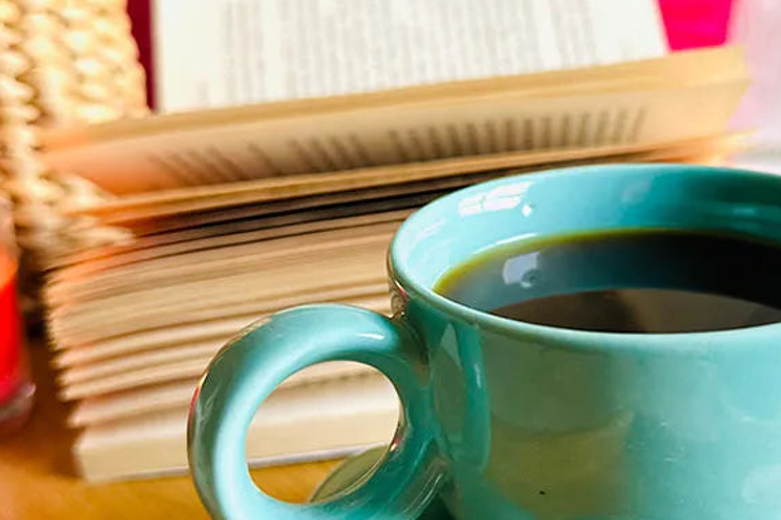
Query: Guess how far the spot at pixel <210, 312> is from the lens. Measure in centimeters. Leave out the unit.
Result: 50.8
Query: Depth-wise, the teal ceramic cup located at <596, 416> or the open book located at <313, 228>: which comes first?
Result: teal ceramic cup
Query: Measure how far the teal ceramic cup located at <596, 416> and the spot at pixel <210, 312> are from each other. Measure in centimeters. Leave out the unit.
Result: 18.1
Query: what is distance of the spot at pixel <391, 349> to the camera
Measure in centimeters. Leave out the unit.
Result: 38.2
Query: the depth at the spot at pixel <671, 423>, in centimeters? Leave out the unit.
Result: 36.1
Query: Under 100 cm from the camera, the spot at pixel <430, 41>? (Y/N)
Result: Y
